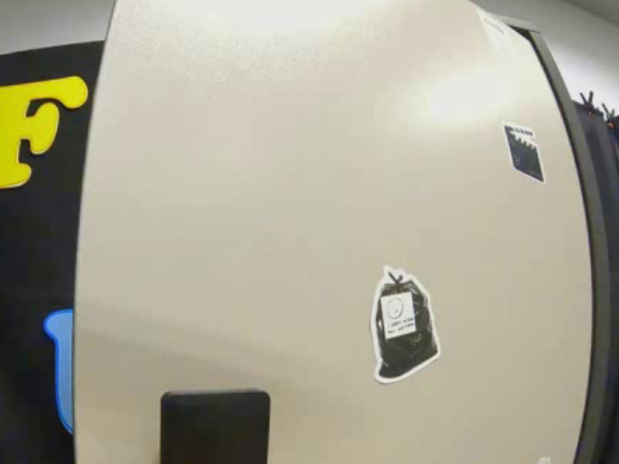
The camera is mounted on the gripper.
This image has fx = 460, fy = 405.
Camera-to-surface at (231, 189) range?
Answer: roughly 148 millimeters
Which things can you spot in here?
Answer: Beige panel, stickers, yellow letter F, blue shape, black rounded object
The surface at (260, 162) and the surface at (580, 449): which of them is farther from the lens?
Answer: the surface at (580, 449)
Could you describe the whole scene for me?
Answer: A large, smooth beige panel, like a cabinet or fridge door, fills most of the view, with a couple of black-and-white stickers on it. On the left, a yellow letter F and part of a blue shape stand out against a black background. A black rounded object pokes up at the bottom, and bright light reflects off the panel near the top.
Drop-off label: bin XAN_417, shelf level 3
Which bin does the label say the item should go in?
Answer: It should go in bin XAN_417.
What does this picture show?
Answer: It shows a close view of a big beige door-like panel with stickers on it, next to a dark wall with colourful cut-out shapes.
